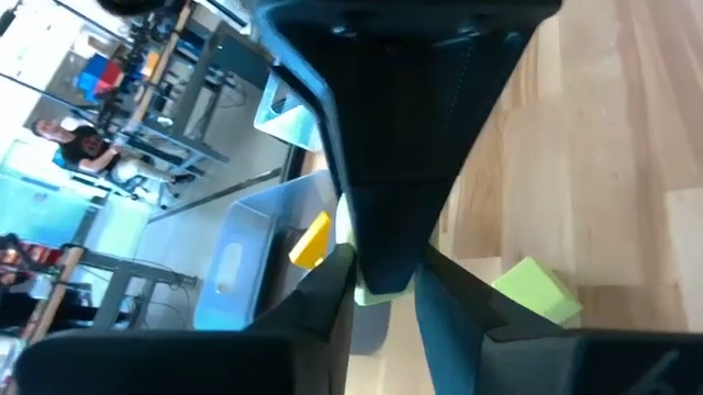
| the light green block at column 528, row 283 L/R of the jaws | right |
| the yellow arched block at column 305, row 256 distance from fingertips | 25.5 cm |
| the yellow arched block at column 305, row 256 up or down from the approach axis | down |
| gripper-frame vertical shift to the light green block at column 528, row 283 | down by 5.3 cm |
